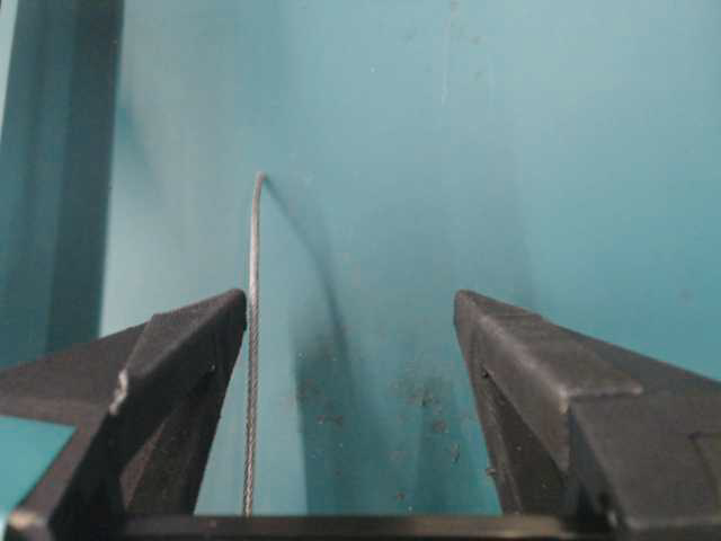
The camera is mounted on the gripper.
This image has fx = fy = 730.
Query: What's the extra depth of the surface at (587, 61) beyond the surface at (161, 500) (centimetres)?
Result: 9.4 cm
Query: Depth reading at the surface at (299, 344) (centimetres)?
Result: 18.9 cm
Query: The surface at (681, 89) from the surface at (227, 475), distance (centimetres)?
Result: 16.2 cm
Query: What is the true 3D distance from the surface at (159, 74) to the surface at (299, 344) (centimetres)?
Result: 9.3 cm
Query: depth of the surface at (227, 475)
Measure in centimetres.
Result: 18.0 cm
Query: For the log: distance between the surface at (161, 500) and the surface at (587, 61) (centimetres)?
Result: 16.8 cm
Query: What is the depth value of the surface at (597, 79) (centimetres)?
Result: 20.9 cm
